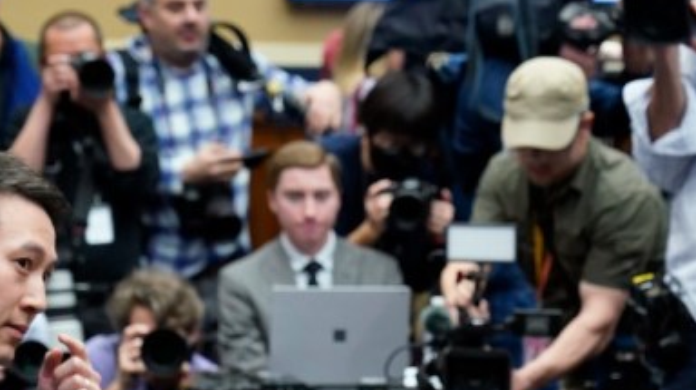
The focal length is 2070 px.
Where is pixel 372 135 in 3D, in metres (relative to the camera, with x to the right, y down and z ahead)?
(0.06, -0.15, 5.30)

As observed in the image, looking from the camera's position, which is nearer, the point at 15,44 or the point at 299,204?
the point at 299,204

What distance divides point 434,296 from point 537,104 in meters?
0.61

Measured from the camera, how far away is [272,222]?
19.7 feet

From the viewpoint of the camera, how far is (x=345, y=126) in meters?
5.99

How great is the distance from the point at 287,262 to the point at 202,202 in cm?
49

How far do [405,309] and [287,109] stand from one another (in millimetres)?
1292

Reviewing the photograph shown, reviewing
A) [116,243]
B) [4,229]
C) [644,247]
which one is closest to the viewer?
[4,229]

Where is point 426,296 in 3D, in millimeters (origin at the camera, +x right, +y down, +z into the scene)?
(194, 250, 5104)

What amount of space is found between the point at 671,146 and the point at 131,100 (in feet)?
6.43

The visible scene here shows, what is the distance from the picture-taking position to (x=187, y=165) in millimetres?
5276

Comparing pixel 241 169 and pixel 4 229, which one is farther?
pixel 241 169

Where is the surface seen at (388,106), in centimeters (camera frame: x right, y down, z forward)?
(10, -22, 525)

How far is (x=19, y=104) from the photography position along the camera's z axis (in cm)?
571

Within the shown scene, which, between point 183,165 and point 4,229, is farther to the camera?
point 183,165

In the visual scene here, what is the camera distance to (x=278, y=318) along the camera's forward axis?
4.62m

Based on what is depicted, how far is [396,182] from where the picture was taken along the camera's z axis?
5.24 metres

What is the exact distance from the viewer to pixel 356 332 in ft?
15.1

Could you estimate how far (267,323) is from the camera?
4.81 metres

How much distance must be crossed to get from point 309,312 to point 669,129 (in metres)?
1.11

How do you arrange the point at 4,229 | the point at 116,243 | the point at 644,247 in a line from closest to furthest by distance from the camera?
the point at 4,229, the point at 644,247, the point at 116,243

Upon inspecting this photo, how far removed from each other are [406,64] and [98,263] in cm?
107

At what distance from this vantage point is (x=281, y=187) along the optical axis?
4.92m
